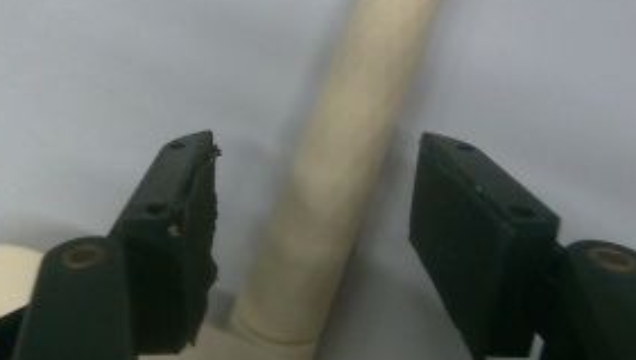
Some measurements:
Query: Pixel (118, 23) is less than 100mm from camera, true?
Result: no
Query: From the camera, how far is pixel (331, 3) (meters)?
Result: about 0.153m
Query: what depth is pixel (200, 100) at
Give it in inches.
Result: about 5.5in
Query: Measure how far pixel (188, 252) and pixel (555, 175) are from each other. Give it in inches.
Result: about 4.2in
